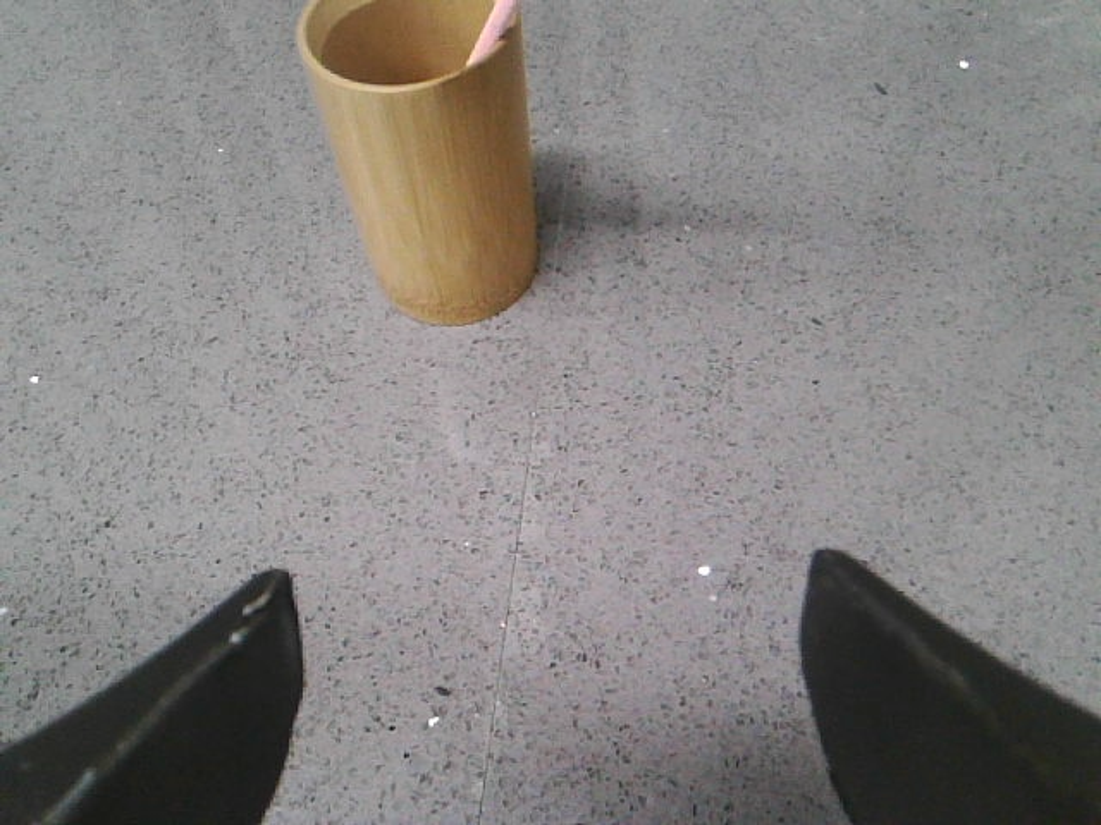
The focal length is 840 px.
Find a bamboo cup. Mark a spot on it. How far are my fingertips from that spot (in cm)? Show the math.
Where the fingertips would meet: pixel (561, 622), depth: about 11.7 cm
Bamboo cup: pixel (425, 128), depth: about 29.2 cm
Forward = object depth - fingertip depth = 29.2 - 11.7 = 17.5 cm
Right of the fingertips: about -4.6 cm
Down from the fingertips: about -12.4 cm
Straight-line distance = sqrt(forward^2 + right^2 + down^2) = sqrt(17.5^2 + (-4.6)^2 + (-12.4)^2) = 21.9 cm
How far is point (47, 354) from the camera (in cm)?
39.3
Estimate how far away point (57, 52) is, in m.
0.528
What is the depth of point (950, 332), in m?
0.374
